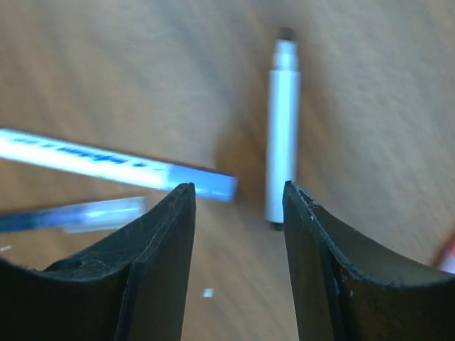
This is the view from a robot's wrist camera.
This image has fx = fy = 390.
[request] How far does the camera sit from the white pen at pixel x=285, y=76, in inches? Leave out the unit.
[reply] 6
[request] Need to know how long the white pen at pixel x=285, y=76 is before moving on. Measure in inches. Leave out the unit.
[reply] 4
